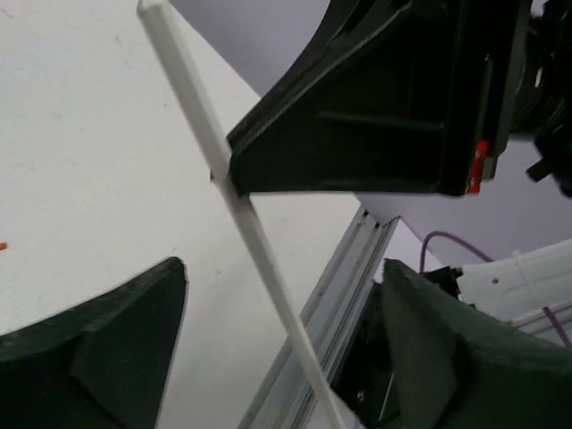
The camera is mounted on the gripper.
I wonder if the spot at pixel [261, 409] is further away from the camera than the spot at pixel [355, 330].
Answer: No
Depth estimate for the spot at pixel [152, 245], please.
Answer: About 44.0 centimeters
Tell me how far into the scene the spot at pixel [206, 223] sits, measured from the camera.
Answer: About 50.0 centimeters
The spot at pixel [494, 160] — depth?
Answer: About 15.7 centimeters
